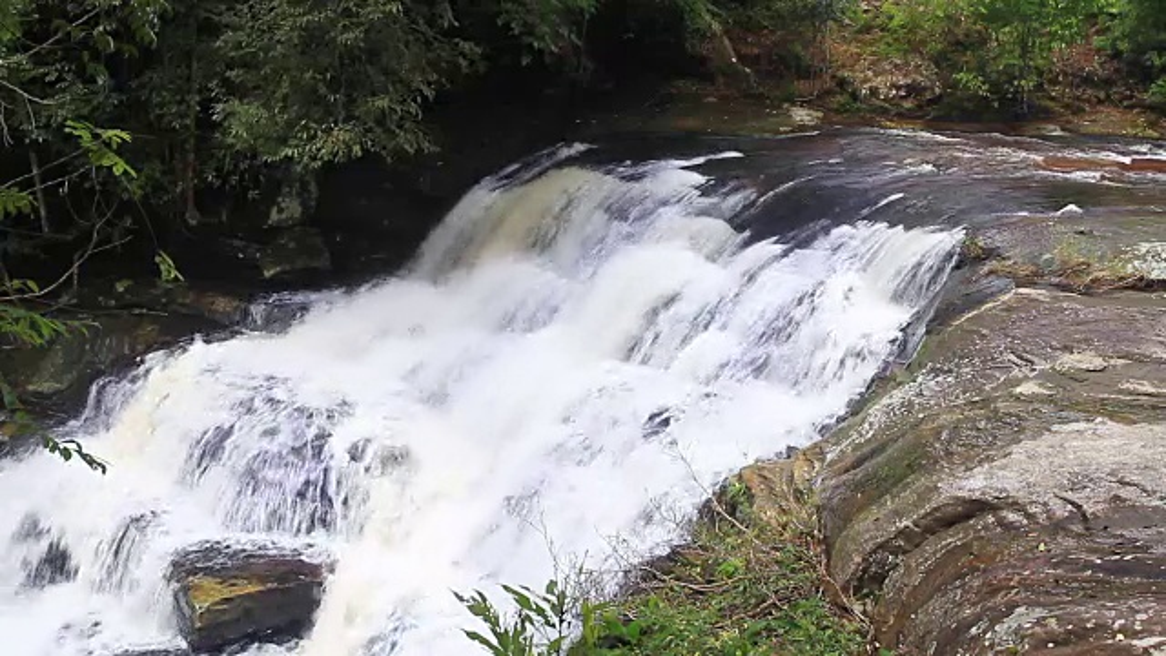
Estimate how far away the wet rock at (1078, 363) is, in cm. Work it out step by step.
Edges: (1055, 362), (1109, 365)
True span: about 28.9 cm
Span in the image = sqrt((1109 - 1055)^2 + (365 - 362)^2) = 54 px
Focal length: about 1010 px
Depth = focal length * true span / span in the image = 1010 * 28.9 / 54 = 540.5 cm
